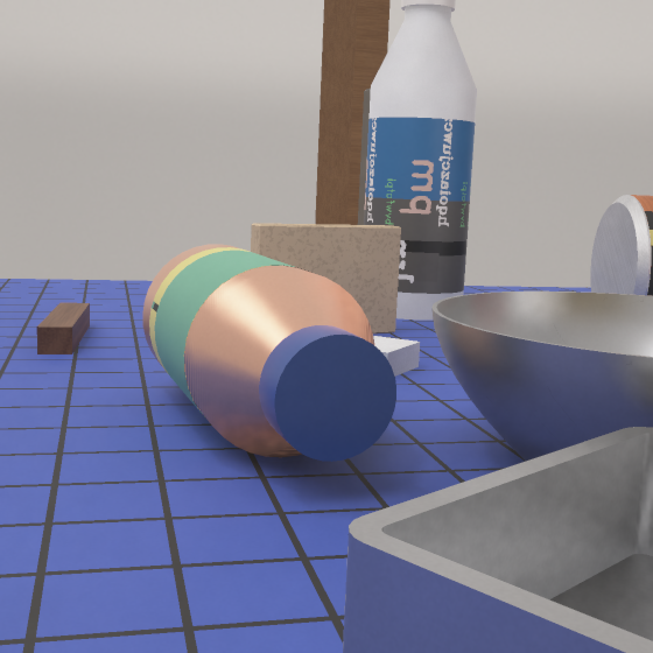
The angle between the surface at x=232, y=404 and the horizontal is 71 degrees.
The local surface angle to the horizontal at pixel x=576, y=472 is 90 degrees.
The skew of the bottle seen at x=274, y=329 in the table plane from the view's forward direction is 20 degrees.
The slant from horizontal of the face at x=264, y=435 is 43 degrees.
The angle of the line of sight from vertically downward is 81 degrees.
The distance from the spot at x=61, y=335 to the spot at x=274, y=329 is 178 mm.
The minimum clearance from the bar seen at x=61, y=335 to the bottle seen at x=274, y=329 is 69 mm.
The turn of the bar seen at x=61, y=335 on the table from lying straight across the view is 81 degrees.
